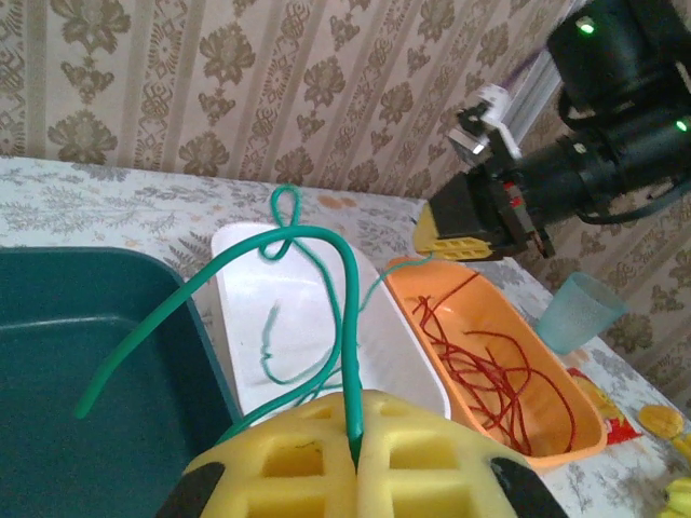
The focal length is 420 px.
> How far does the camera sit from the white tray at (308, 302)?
Approximately 17.5 inches.
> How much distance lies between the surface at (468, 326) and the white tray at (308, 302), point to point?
Looks like 8.3 inches.
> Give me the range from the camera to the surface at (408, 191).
32.7 inches from the camera.
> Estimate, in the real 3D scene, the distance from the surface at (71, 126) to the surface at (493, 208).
It comes to 18.2 inches.
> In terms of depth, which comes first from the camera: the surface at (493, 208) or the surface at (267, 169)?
The surface at (493, 208), by the look of it.
